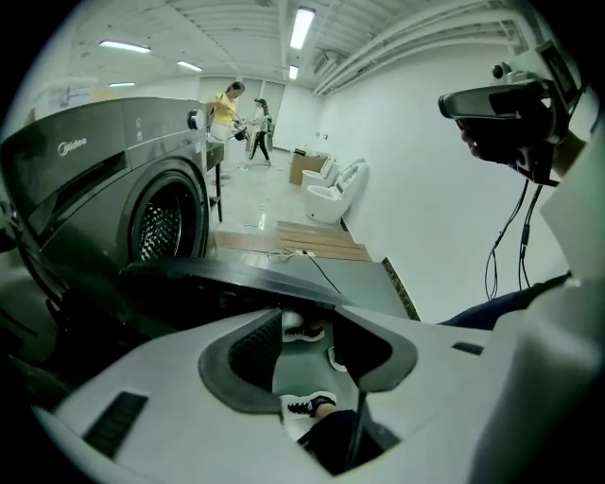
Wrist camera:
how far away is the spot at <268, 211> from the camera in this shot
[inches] 74 inches
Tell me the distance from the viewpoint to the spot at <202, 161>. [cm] 42 centimetres
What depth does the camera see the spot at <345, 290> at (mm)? 950 millimetres
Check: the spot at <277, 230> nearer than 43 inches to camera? no
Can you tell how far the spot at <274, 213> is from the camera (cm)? 189 centimetres
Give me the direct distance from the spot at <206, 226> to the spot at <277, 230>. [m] 0.97 metres
